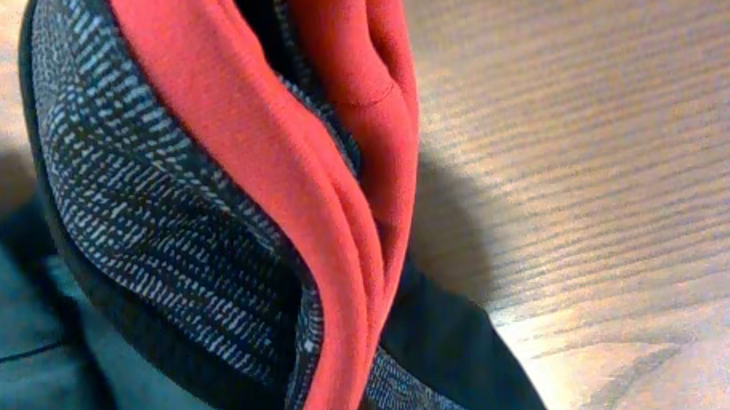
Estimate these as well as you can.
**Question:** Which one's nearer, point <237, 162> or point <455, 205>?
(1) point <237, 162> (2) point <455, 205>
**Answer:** (1)

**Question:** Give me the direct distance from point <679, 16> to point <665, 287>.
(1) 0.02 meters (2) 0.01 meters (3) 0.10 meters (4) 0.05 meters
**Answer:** (3)

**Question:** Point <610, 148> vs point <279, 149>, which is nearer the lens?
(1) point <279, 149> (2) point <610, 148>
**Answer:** (1)

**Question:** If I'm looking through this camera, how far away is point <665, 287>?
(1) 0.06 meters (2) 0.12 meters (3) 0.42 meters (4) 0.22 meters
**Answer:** (4)

